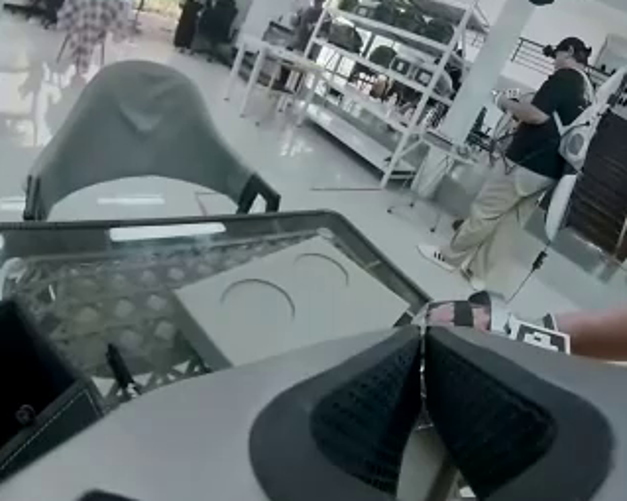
- Which is nearer to the camera, would you say: pixel (x=346, y=238) or pixel (x=301, y=166)?
(1) pixel (x=301, y=166)
(2) pixel (x=346, y=238)
- 2
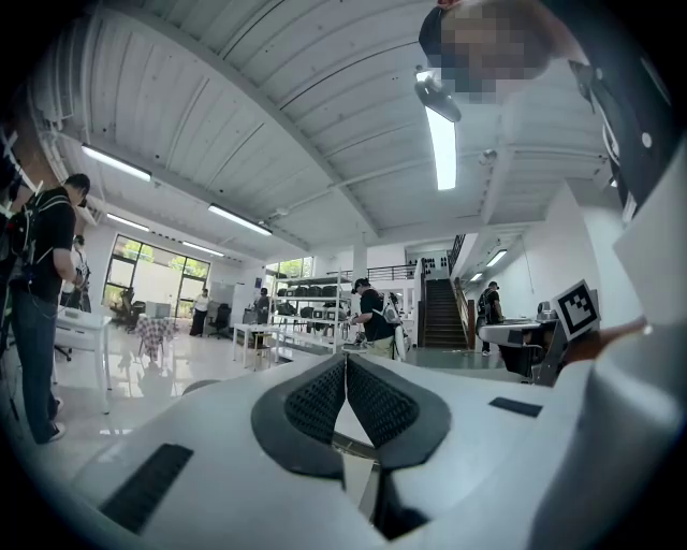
- Which is nearer to the camera, would you say: pixel (x=428, y=218) or pixel (x=377, y=345)?
(1) pixel (x=377, y=345)
(2) pixel (x=428, y=218)
- 1
